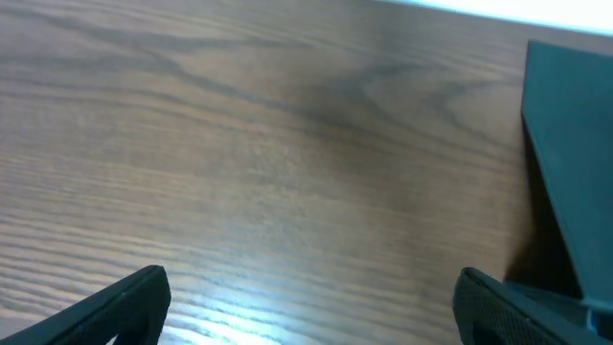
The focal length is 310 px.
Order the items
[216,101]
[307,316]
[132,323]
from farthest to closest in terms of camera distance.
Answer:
1. [216,101]
2. [307,316]
3. [132,323]

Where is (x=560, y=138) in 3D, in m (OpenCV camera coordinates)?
(0.244, -0.033, 0.298)

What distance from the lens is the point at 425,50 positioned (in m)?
0.31

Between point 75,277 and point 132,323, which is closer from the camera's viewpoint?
point 132,323

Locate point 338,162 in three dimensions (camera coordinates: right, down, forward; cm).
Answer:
(2.7, -1.0, 29.3)

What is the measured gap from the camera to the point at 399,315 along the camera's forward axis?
0.893 ft

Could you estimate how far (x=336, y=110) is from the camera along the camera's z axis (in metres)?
0.30

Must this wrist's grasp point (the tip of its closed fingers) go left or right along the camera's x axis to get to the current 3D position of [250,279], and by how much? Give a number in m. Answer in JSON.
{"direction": "left", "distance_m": 0.051}

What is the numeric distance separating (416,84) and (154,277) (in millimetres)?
290

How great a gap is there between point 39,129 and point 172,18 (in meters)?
0.17

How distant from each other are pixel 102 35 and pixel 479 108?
38.2cm

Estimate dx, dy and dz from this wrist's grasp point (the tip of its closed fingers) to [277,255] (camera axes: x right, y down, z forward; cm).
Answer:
(-2.8, 4.0, 18.3)

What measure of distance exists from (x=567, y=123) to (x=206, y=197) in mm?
355

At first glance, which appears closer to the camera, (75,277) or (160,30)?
(75,277)

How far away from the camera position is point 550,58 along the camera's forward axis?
31.5 centimetres

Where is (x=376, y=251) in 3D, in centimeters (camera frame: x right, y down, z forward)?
(6.1, 7.1, 28.0)

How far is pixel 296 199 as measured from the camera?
11.27 inches

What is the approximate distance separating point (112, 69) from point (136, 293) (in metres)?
0.30

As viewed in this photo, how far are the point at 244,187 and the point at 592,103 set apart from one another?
353mm

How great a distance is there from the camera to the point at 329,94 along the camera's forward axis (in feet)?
1.00

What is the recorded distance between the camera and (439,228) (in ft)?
0.94

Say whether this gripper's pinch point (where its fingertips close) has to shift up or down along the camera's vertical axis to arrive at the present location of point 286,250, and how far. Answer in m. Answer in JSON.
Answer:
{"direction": "down", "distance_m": 0.036}

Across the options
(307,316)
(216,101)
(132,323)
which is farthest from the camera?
(216,101)

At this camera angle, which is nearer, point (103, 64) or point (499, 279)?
point (499, 279)

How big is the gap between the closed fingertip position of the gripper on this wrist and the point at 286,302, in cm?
19.5

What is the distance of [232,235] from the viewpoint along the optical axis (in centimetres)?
28.0

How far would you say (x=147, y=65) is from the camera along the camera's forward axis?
0.30 m
